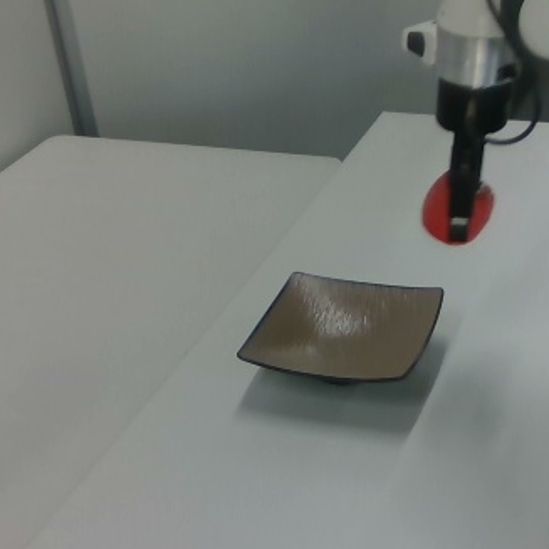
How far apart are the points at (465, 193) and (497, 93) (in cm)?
10.3
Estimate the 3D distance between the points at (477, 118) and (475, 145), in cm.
3.0
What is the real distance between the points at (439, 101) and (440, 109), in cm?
0.9
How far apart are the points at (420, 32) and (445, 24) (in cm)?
5.6
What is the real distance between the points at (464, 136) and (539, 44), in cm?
18.5
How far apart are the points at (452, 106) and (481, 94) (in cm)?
3.1
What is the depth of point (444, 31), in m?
0.991
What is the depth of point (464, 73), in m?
0.998
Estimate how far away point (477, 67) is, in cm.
99.2
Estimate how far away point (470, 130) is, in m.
1.040
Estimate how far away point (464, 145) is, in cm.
105.1
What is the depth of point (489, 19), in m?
0.964
